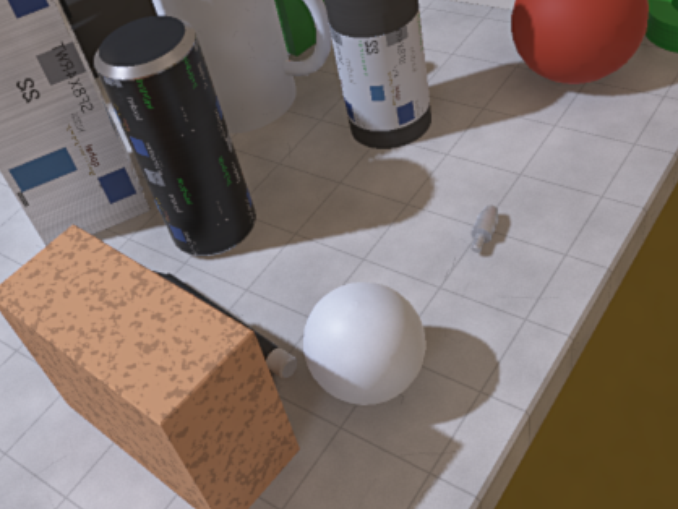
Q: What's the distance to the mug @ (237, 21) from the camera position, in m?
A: 0.504 meters
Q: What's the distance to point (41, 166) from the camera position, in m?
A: 0.468 meters
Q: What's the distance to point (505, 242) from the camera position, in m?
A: 0.451 meters
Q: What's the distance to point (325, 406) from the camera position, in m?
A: 0.399 meters
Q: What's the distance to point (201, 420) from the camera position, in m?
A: 0.314 meters
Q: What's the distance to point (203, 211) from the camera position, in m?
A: 0.452 meters
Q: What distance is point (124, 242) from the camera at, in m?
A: 0.504 meters
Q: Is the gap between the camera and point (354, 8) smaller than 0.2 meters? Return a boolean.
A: false
